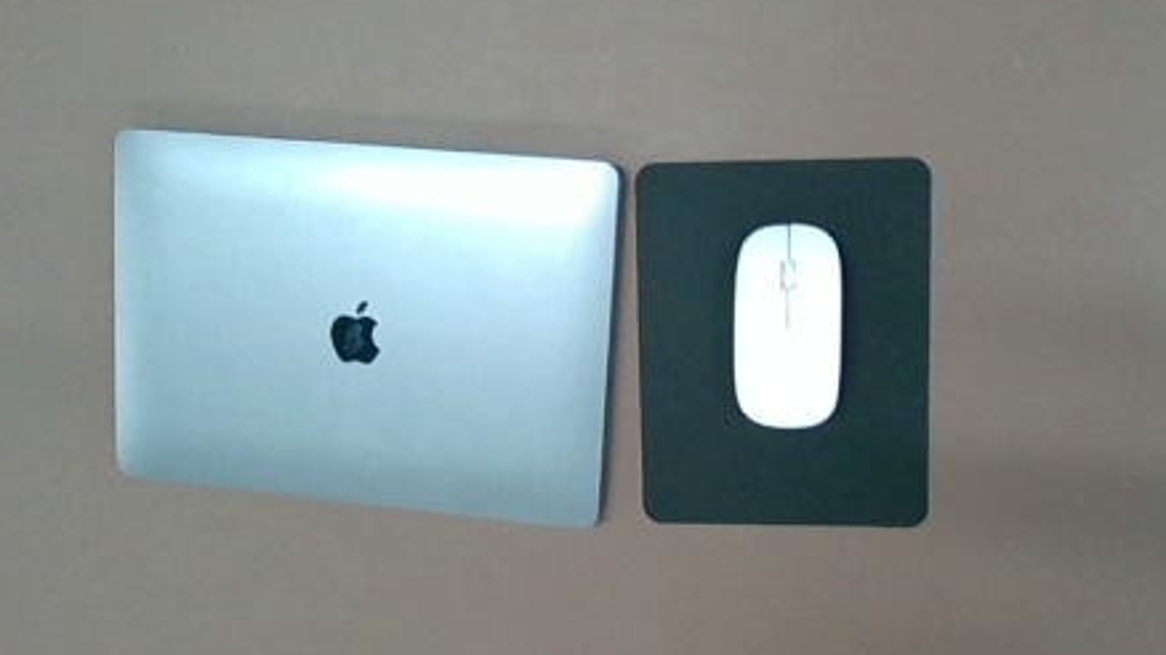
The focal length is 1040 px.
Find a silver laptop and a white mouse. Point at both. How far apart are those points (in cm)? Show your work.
Silver laptop: pixel (371, 323), depth ≈ 60.4 cm
White mouse: pixel (791, 262), depth ≈ 56.6 cm
Gap in the image plane ≈ 24.5 cm
Depth gap = 60.4 - 56.6 = 3.8 cm
Distance = sqrt(gap in the image plane^2 + depth gap^2) = sqrt(24.5^2 + 3.8^2) = 24.8 cm
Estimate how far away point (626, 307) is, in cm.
59.5
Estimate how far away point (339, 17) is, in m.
0.59
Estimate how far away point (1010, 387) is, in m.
0.58
